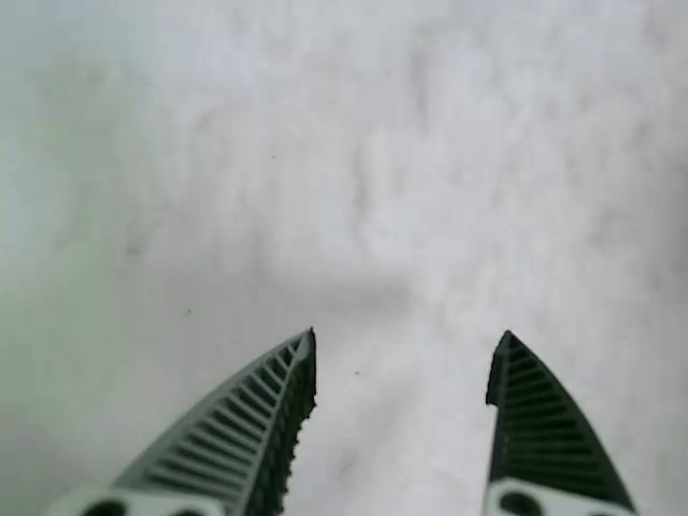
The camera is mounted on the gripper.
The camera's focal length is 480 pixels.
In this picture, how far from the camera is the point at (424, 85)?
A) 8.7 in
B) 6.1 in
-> B
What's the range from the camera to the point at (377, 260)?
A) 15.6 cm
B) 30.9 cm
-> A
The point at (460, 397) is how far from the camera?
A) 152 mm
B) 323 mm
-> A
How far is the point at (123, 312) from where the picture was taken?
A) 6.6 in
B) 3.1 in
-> A
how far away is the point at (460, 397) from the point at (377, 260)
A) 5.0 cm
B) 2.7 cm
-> A
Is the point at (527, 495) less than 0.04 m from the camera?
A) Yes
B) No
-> B
